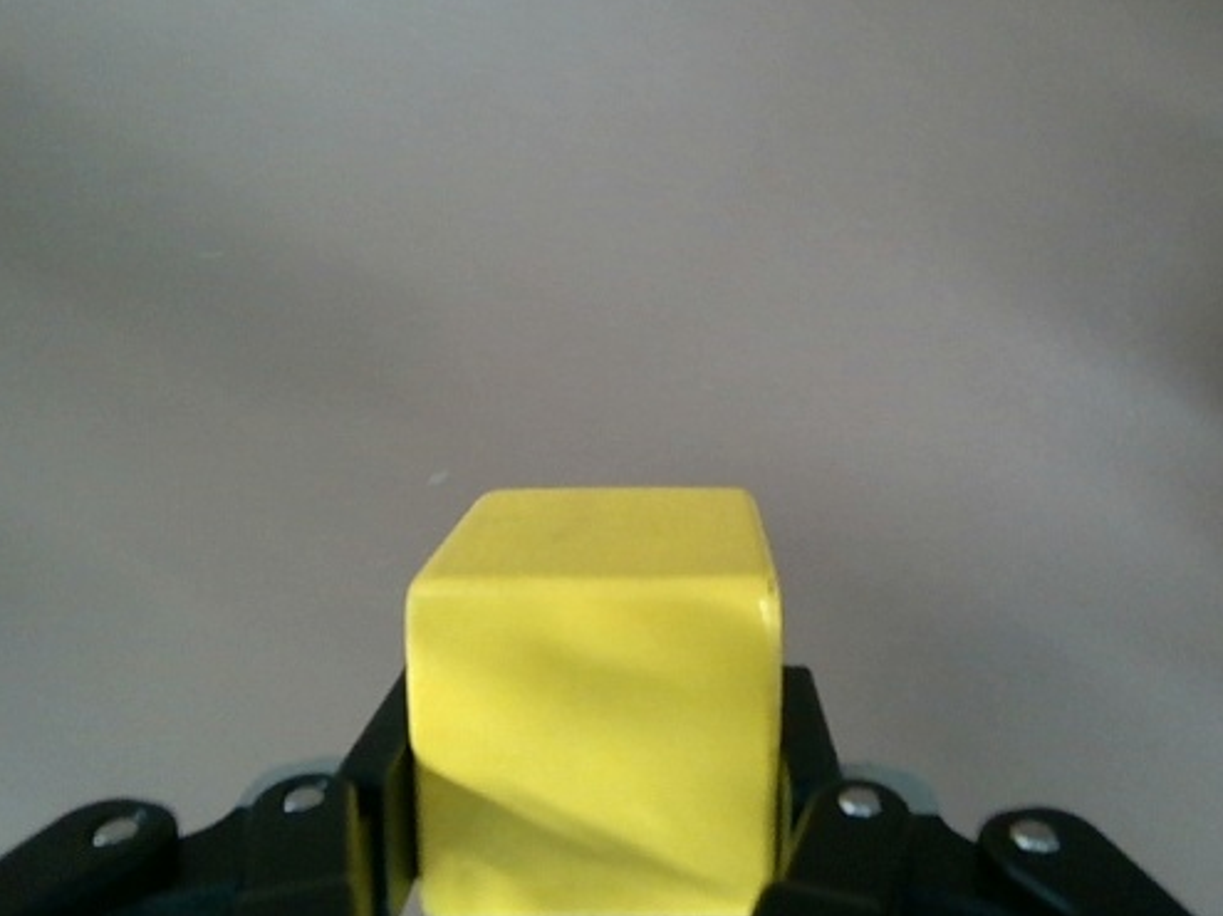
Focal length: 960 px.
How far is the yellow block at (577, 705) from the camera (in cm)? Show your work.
Real size ~ 5.1 cm
Edges: (409, 705), (778, 705)
Size in pixels = 778 - 409 = 369 px
Depth = focal length * real size / size in pixels = 960 * 5.1 / 369 = 13.3 cm
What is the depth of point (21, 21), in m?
0.383
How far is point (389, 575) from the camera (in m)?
0.410
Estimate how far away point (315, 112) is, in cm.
38.3
